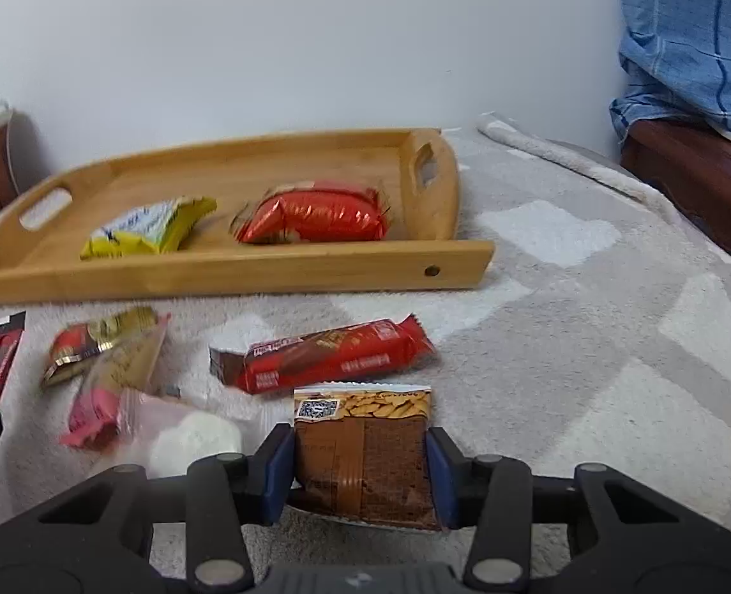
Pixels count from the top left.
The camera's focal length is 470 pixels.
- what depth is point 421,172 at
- 370 mm
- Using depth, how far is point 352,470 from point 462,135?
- 515 mm
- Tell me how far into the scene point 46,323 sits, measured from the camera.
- 249 mm
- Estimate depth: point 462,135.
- 559 mm
